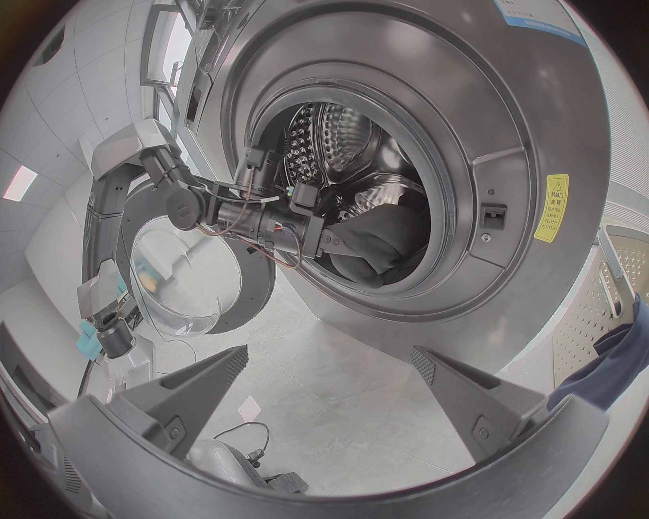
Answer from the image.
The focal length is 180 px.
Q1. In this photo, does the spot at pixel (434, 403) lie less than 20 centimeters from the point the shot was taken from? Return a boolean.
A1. False

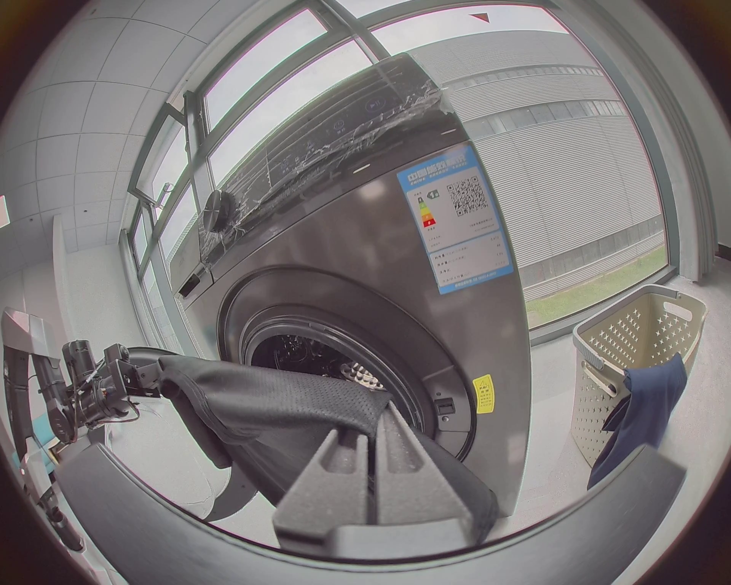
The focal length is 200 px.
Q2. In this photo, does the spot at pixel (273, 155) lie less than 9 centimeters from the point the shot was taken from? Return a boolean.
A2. False

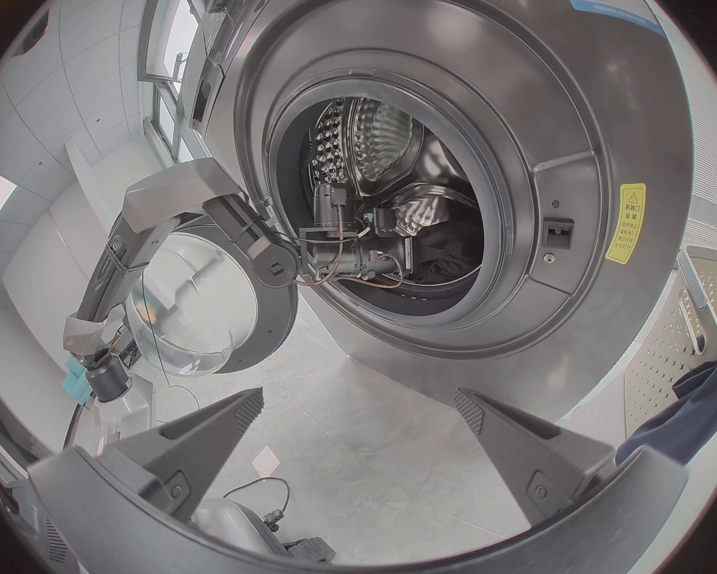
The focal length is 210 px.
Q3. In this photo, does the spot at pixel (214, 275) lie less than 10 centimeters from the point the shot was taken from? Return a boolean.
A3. False

